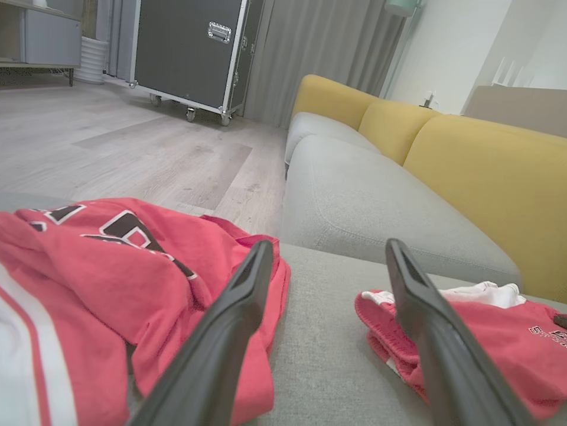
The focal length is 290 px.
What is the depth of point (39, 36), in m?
1.681
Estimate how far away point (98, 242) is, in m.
0.175
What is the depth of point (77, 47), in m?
1.984
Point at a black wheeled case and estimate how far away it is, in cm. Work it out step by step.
Position in the image: (191, 54)
Edges: (135, 57), (237, 63)
Span in the image = sqrt((237 - 135)^2 + (63 - 57)^2) = 102 px
True span: about 73.0 cm
Distance = focal length * true span / span in the image = 290 * 73.0 / 102 = 207.5 cm
